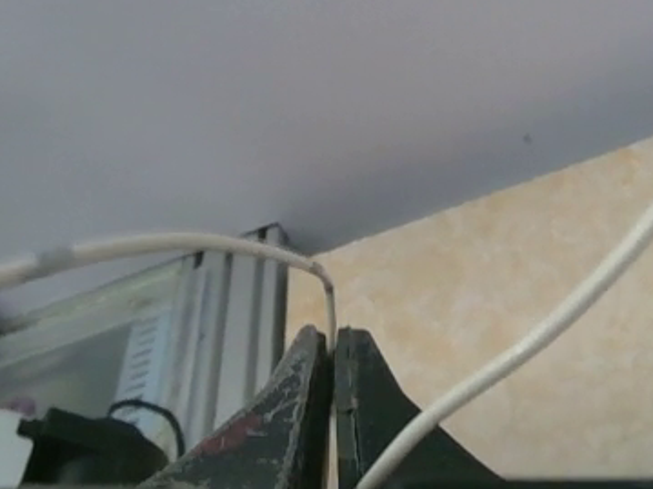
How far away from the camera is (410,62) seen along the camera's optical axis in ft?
1.823

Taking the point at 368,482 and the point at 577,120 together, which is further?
the point at 577,120

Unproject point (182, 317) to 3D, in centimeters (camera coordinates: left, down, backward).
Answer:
(11.1, 5.7, -61.9)

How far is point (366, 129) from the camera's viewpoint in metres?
0.593

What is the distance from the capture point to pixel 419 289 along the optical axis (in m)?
0.531

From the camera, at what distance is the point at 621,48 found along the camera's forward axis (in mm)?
543

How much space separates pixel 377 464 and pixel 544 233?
17.93 inches

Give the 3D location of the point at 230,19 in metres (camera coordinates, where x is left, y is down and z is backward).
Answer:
(0.065, -0.153, -0.535)

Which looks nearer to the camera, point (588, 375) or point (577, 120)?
point (588, 375)

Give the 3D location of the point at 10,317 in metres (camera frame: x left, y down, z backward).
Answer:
(0.283, 0.065, -0.717)

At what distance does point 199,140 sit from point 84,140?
0.086 m

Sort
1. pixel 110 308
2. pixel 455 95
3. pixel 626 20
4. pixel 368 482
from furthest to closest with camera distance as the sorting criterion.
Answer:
pixel 110 308 → pixel 455 95 → pixel 626 20 → pixel 368 482

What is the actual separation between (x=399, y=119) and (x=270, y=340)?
189mm

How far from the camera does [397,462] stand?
0.083m

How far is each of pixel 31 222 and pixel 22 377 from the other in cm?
12.8

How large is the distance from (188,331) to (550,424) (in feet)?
0.964

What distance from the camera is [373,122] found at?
58.8cm

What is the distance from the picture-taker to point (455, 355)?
478 millimetres

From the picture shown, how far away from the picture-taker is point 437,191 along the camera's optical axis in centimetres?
62.7

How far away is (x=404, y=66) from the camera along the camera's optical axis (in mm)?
557

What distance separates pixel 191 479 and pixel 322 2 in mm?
484

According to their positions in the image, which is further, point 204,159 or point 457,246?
point 204,159

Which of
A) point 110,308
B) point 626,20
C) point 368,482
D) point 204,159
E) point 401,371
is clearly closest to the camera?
point 368,482
